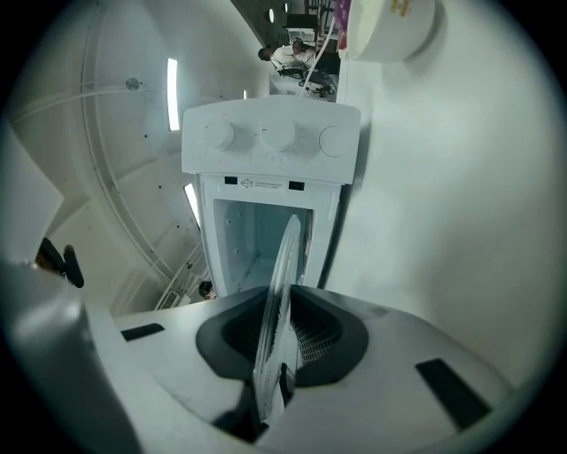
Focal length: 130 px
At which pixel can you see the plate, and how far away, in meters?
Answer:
(282, 285), 0.100 m
